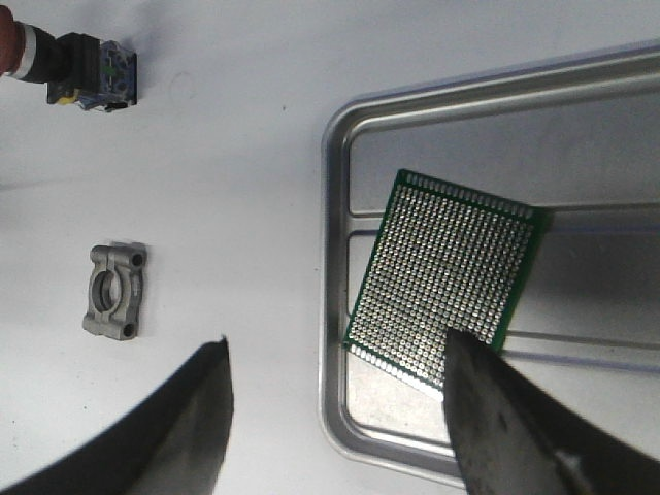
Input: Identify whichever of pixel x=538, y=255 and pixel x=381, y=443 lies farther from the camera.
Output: Pixel x=381, y=443.
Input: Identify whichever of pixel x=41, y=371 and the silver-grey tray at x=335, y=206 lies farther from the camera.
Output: Pixel x=41, y=371.
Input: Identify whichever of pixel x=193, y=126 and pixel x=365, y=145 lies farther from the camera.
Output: Pixel x=193, y=126.
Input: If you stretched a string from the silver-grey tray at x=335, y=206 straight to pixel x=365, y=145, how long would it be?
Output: 2.9 cm.
